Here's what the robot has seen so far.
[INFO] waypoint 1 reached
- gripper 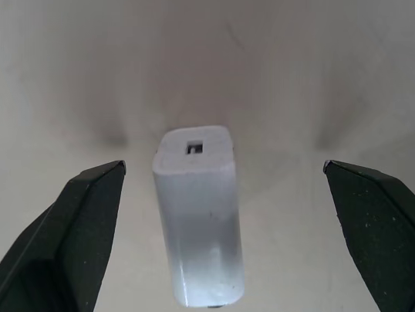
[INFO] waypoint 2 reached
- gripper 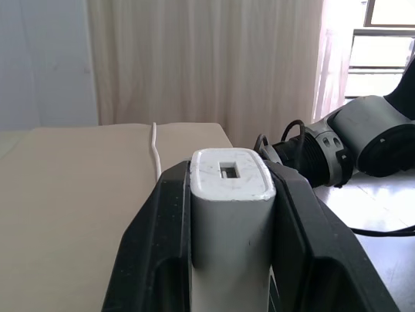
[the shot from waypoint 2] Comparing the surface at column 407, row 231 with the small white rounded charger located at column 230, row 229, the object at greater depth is the surface at column 407, row 231.
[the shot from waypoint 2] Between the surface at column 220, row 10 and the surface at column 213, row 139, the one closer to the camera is the surface at column 213, row 139.
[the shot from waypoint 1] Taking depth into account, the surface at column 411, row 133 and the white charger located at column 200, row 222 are 3.3in apart.
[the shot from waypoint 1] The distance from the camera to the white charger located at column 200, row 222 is 3.8in.
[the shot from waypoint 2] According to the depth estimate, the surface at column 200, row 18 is 57.4in from the camera.
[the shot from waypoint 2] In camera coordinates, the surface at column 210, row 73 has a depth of 61.3in.
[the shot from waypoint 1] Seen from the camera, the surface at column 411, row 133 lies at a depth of 4.5in.
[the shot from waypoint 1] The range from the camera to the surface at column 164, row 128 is 4.4in.
